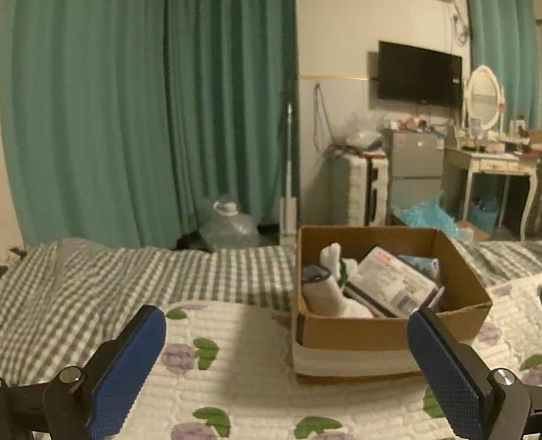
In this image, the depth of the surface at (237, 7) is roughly 185.2 centimetres.
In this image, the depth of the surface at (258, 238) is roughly 175.4 centimetres.
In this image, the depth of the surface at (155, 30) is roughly 166.6 centimetres.
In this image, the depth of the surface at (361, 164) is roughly 179.1 centimetres.
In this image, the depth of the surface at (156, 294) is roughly 46.5 centimetres.
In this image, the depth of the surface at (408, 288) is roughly 35.9 centimetres.
